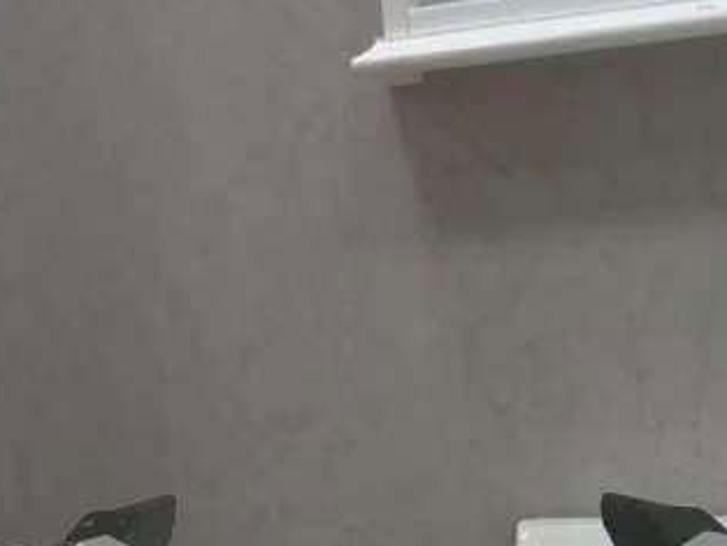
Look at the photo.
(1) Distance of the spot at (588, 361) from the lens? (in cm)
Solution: 74.4 cm.
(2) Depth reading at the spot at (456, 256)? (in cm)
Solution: 75.6 cm.
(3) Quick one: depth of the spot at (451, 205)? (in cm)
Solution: 75.2 cm.
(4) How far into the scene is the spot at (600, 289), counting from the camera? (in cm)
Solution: 73.5 cm.
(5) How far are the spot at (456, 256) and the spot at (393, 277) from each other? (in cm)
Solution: 5.6 cm.
